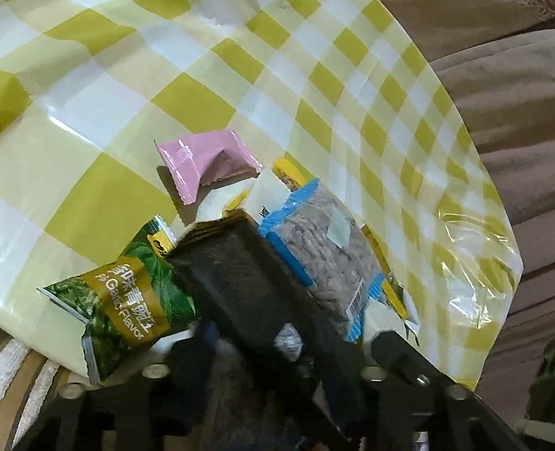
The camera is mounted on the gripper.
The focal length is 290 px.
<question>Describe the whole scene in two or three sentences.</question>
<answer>Several small wrapped packets in different colours, including pink, green and gold, black, and clear with blue edges, are gathered together on a checked cloth. Dark gripper parts reach in from the bottom and lower right. Brown folded material is visible at the upper right.</answer>
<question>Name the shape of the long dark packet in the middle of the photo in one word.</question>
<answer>Rectangular</answer>
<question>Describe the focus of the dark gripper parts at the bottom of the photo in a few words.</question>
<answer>Blurry and out of focus</answer>
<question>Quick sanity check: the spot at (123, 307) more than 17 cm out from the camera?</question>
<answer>no</answer>
